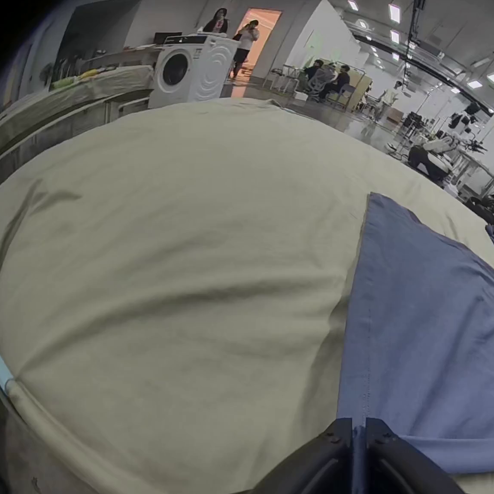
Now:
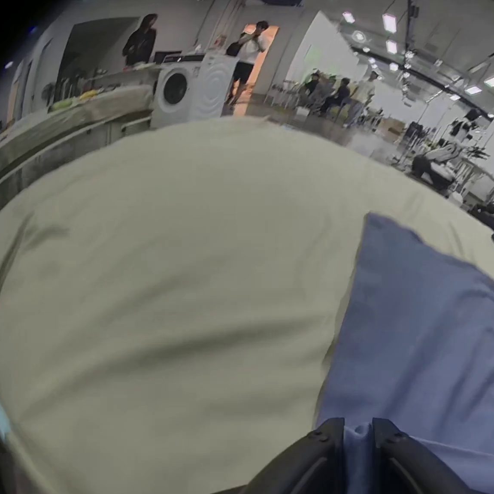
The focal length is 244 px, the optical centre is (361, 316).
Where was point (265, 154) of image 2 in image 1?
[271, 134]
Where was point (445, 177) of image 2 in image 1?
[441, 169]
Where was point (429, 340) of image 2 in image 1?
[428, 307]
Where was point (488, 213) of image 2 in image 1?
[482, 206]
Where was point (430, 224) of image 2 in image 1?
[427, 210]
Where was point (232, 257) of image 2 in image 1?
[247, 222]
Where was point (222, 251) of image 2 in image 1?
[237, 217]
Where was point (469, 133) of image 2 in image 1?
[468, 126]
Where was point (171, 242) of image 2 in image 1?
[187, 206]
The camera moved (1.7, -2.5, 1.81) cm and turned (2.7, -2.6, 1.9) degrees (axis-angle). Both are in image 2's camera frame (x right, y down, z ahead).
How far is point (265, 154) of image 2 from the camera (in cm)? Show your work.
In image 1: (271, 134)
Lens distortion: too large to triangulate
Depth by eye ≈ 45.9 cm
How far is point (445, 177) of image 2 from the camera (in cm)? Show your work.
In image 1: (441, 169)
Lens distortion: too large to triangulate
Depth by eye ≈ 345.2 cm
